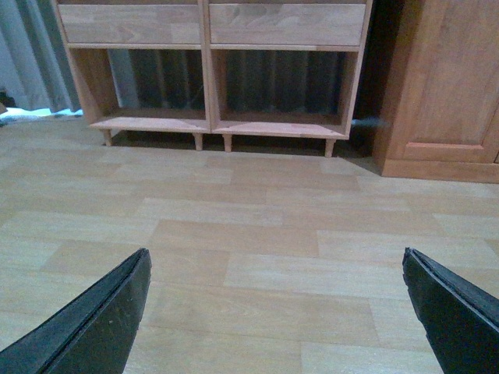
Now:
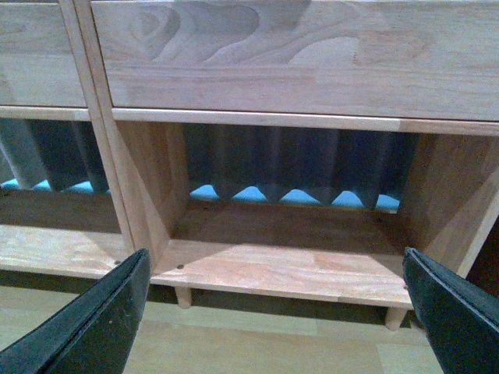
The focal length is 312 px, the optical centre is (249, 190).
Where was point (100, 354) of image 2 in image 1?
on the gripper
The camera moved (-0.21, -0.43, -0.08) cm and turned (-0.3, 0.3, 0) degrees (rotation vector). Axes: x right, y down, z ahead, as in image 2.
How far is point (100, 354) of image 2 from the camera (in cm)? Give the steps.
In image 1: it moves with the camera, so can't triangulate
Depth by eye ~ 7.3 cm
